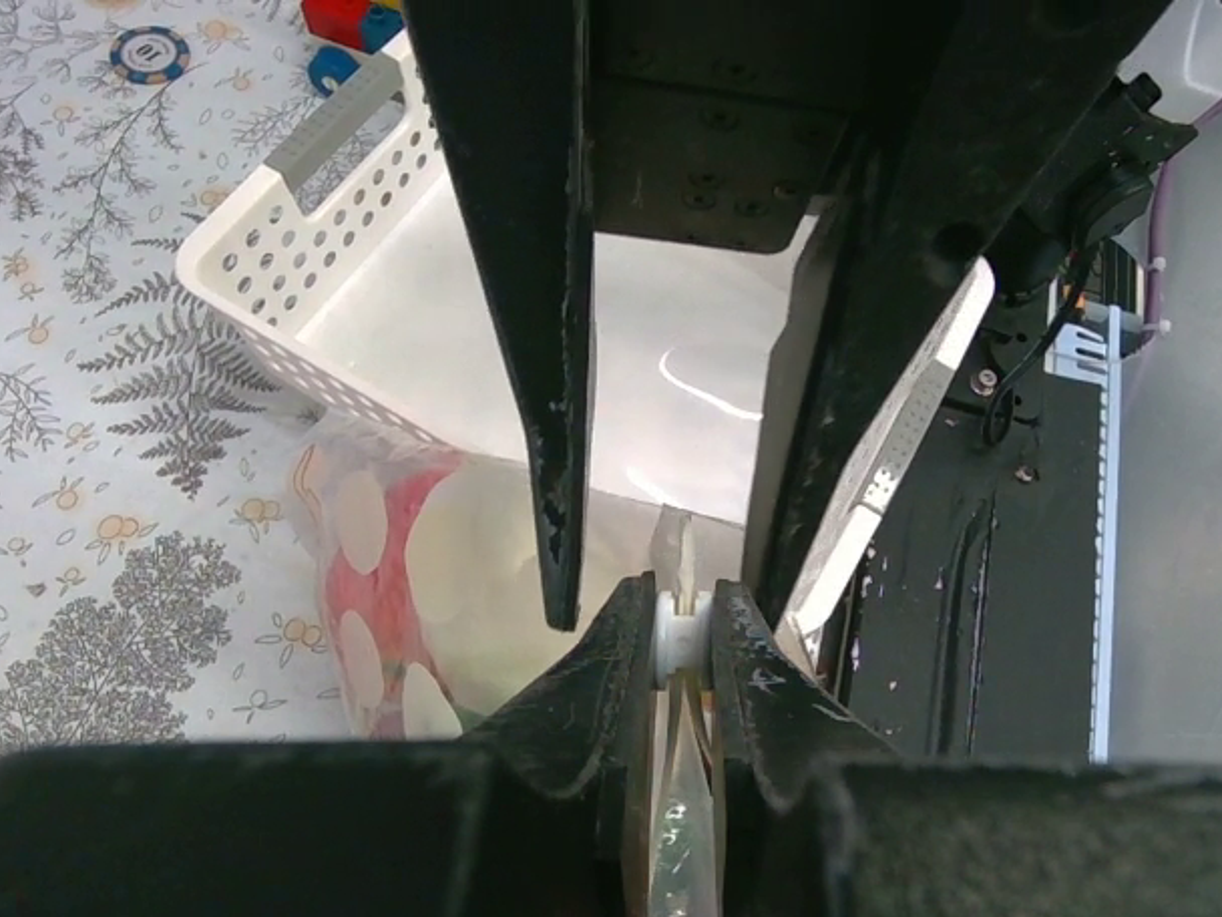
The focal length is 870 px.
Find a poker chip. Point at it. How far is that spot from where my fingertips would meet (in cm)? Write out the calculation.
Where the fingertips would meet: at (683, 601), depth ≈ 14.9 cm
Poker chip: at (149, 49), depth ≈ 47.5 cm
Ahead = object depth − fingertip depth = 47.5 − 14.9 = 32.6 cm
Right of the fingertips ≈ -30.1 cm
Down from the fingertips ≈ -26.5 cm
Total distance = √(ahead² + right² + down²) = √(32.6² + (-30.1)² + (-26.5)²) = 51.7 cm
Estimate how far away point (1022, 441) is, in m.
0.457
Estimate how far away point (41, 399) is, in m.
0.398
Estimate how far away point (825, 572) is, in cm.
33.3
